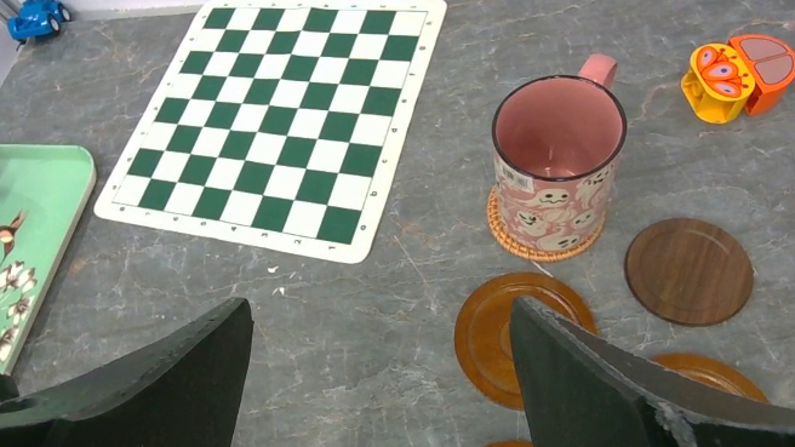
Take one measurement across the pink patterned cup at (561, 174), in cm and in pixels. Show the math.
True size: about 13.7 cm
Edge pixels: (555, 75), (567, 252)
Apparent size = sqrt((567 - 555)^2 + (252 - 75)^2) = 177 px
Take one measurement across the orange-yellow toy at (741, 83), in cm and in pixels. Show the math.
True size: about 6.6 cm
Edge pixels: (730, 40), (750, 113)
Apparent size = sqrt((750 - 730)^2 + (113 - 40)^2) = 76 px
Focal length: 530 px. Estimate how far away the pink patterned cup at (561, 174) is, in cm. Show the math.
Distance from the camera = focal length * true size / apparent size = 530 * 13.7 / 177 = 41.0 cm
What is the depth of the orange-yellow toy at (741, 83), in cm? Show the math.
Distance from the camera = focal length * true size / apparent size = 530 * 6.6 / 76 = 46.0 cm
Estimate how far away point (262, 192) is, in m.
0.541
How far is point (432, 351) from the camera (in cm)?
43.2
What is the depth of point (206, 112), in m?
0.608
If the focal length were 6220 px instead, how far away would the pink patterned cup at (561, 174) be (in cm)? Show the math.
Distance from the camera = focal length * true size / apparent size = 6220 * 13.7 / 177 = 481.4 cm
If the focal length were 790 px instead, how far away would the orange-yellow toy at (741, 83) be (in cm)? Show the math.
Distance from the camera = focal length * true size / apparent size = 790 * 6.6 / 76 = 68.6 cm
